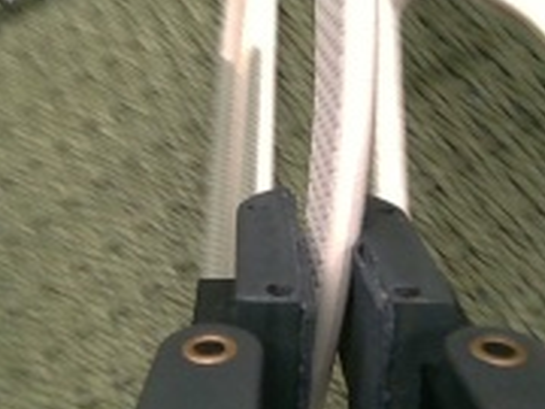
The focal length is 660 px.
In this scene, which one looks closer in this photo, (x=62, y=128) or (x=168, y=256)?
(x=168, y=256)

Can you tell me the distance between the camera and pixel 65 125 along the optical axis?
25.8cm

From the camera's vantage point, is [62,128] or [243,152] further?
[62,128]

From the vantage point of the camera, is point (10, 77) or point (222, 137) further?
point (10, 77)

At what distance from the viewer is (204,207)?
0.229 m

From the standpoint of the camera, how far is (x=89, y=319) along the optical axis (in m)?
0.219

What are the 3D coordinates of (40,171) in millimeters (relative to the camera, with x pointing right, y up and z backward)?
(-90, 13, -251)

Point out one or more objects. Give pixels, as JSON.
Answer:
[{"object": "flat white textured strip", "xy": [337, 74]}]

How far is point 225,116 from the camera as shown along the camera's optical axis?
24.6 centimetres

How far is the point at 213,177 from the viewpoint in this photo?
23.5cm

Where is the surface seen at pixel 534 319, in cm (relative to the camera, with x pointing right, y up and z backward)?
(7.5, -3.3, -19.1)

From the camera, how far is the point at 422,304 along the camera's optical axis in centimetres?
7.9

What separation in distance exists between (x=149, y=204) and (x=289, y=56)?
7.9cm

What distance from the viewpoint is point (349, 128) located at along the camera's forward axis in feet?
0.312

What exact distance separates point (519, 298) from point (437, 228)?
32mm

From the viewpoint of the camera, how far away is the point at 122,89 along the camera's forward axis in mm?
261

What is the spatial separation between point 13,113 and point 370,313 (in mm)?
224
